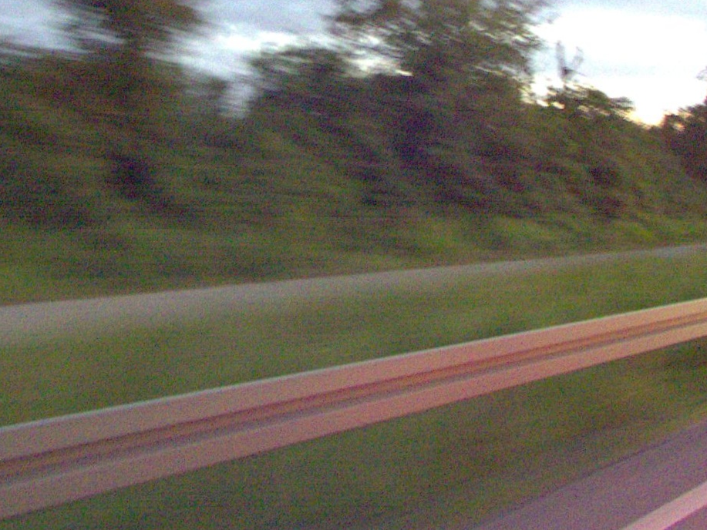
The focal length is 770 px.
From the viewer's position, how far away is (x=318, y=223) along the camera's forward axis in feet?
53.8

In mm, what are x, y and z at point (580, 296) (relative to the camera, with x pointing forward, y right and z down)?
(9311, 2645, 351)

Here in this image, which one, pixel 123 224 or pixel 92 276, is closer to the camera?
pixel 92 276

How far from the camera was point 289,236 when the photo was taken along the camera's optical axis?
45.9 feet

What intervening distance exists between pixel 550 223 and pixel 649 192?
8968mm

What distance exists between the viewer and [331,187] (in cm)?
1645

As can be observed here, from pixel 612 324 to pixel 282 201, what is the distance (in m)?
8.20

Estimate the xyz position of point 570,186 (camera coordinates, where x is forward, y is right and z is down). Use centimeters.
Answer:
(2705, 748, -265)

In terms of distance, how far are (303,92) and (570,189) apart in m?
11.8

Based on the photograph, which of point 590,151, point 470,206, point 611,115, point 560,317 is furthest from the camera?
point 611,115

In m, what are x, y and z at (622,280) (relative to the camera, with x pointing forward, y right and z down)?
(11.66, 3.92, 0.19)

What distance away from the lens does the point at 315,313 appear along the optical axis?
8.17 metres

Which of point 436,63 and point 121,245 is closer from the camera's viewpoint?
point 121,245

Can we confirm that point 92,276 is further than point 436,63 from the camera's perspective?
No

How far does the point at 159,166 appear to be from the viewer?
15932 millimetres

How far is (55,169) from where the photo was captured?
11897 mm

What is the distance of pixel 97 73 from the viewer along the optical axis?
569 inches

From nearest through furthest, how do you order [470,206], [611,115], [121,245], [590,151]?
[121,245]
[470,206]
[590,151]
[611,115]

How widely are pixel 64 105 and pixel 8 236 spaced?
368 cm

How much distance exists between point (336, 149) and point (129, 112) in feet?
17.1

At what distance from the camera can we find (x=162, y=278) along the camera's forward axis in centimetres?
1189

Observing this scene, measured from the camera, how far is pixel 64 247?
11.3 m

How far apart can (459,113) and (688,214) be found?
12.8 metres
